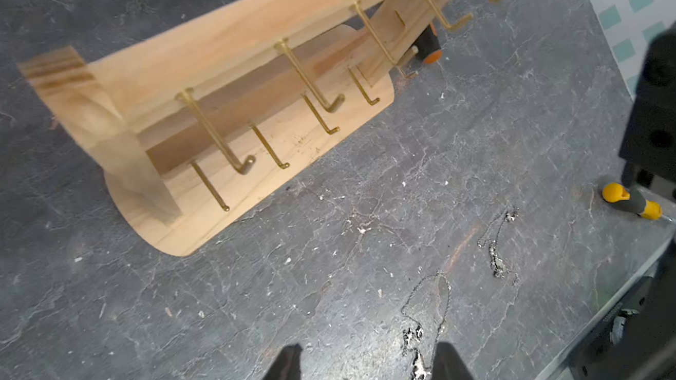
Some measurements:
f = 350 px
- Along the line the hand is pointing, how far ahead of the fingertips does the screwdriver located at <428, 56> lie?
- 12.5 inches
- L/R offset to the screwdriver located at <428, 56> from the tips?
- Right: 2.6 inches
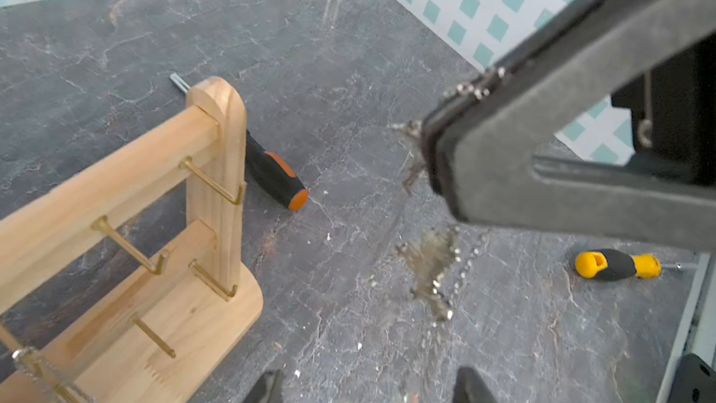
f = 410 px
- Along the line the hand is pointing, how far ahead of the fingertips does the screwdriver located at <270, 171> lie?
- 10.5 inches
- L/R offset to the screwdriver located at <270, 171> from the tips?
- Left: 3.4 inches
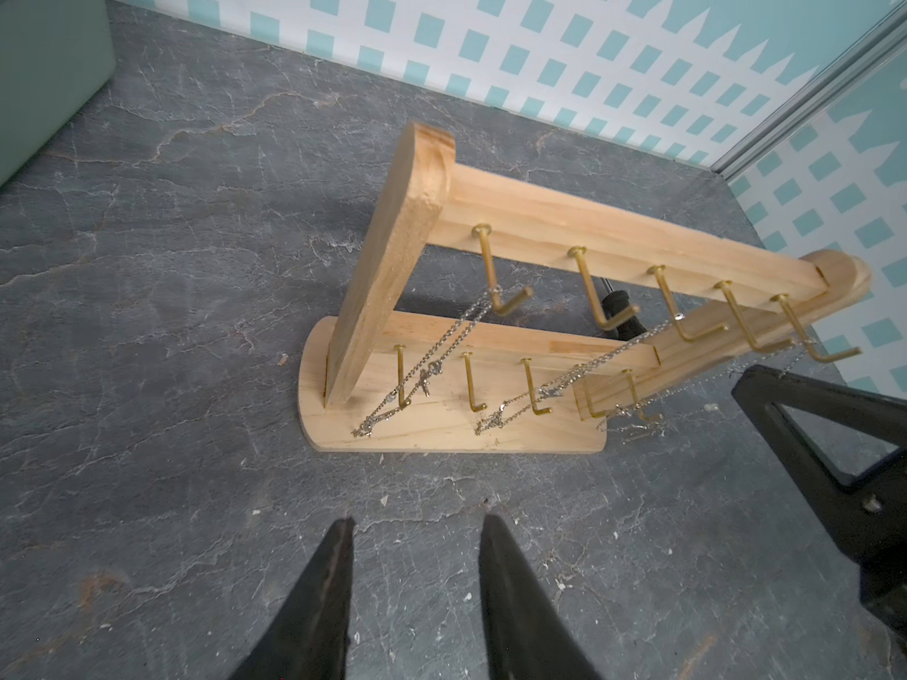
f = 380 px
- Along the line the hand is pointing, how far ahead of the fingertips does the light-wood jewelry display stand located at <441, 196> lie?
- 2.0 inches
- L/R offset to the light-wood jewelry display stand from the tips?
- Right: 0.3 inches
